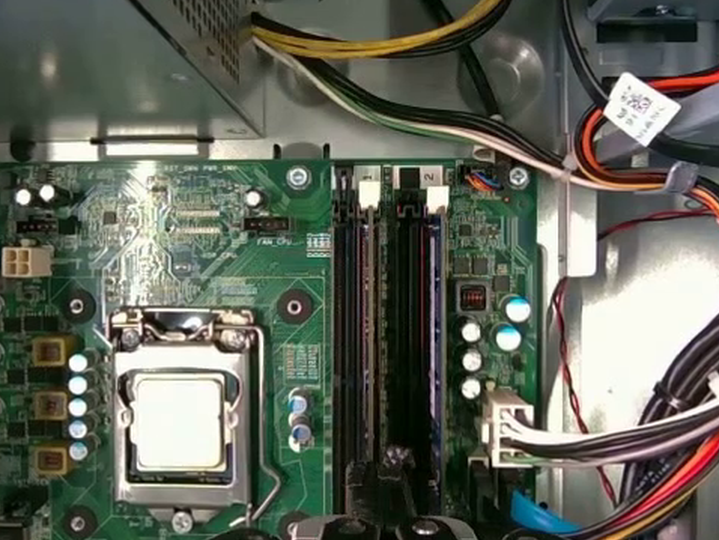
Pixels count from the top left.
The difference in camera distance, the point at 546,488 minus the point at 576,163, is three centimetres.
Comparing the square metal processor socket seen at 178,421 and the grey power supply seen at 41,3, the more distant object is the square metal processor socket.
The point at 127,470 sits twenty centimetres from the camera.
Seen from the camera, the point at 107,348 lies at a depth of twenty centimetres.
